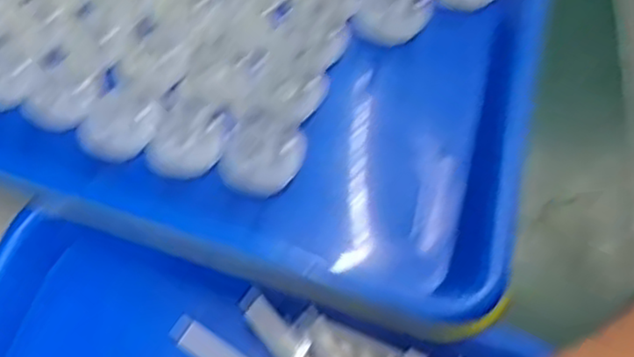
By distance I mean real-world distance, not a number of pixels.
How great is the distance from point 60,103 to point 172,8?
0.081 meters

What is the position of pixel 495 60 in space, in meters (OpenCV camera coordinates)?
(0.095, -0.066, 0.401)

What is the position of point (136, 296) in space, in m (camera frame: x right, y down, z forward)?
(-0.081, 0.053, 0.308)

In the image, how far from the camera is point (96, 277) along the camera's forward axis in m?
0.304

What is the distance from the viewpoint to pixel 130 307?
307 mm

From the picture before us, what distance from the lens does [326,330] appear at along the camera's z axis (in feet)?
1.015

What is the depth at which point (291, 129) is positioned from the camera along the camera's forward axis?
0.347 meters

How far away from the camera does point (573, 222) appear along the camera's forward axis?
39.0 cm

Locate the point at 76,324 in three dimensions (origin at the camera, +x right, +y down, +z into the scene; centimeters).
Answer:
(-10.7, 6.5, 30.2)

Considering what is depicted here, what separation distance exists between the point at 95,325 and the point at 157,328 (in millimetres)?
28

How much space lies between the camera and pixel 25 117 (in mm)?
341

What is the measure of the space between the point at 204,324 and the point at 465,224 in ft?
0.414

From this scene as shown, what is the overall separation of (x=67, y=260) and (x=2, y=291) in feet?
0.100

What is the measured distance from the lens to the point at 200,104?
1.114 feet

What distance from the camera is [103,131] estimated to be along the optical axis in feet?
1.110

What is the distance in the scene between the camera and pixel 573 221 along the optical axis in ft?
1.280
